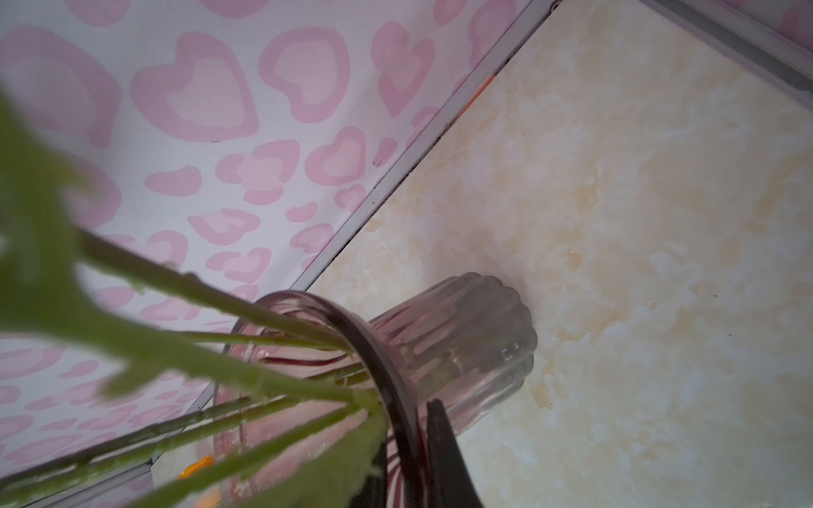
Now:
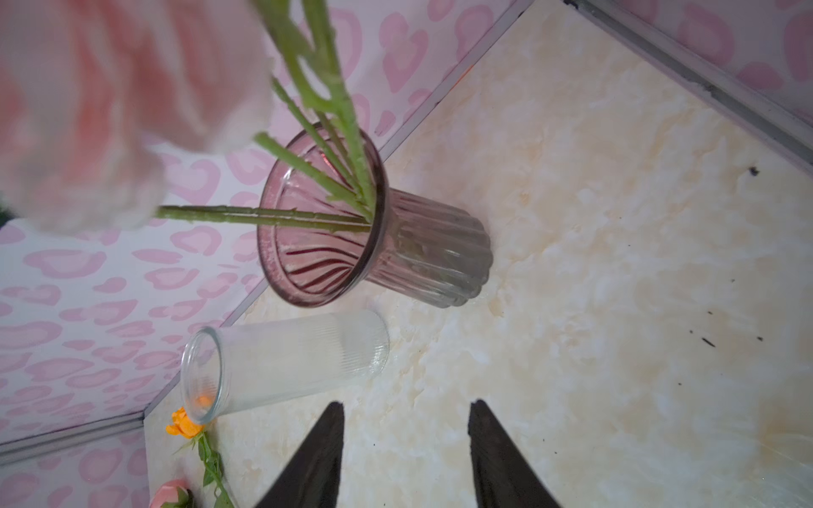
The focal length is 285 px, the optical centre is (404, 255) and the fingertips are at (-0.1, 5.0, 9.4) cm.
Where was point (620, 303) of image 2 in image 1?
[717, 411]
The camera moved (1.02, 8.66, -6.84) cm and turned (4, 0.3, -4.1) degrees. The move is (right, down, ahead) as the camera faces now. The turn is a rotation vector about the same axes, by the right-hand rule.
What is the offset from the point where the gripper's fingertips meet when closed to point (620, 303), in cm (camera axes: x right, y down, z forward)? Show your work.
Match in image 1: (717, 411)
Lens distortion: small
Without the rotation = (717, 411) rotated by (-4, -0.3, 4.1) degrees = (715, 460)
Parallax in y = 460 − 303 = 157 px
Pixels from centre = 460 − 255 = 205 px
Depth = (focal length × move down − pixels from centre × move ahead) ÷ parallax = (285 × 8.66 − 205 × (-6.84)) ÷ 157 = (2468.1 − (-1402.2)) ÷ 157 = 3870.3 ÷ 157 = 24.7 cm
Right of the camera ≈ 18.8 cm
Down from the camera ≈ 3.9 cm
From the fingertips = (right, down, depth) − fingertips = (18.8, 3.9, 24.7) − (-0.1, 5.0, 9.4) = (18.9, -1.1, 15.3) cm
Between the fingers? no
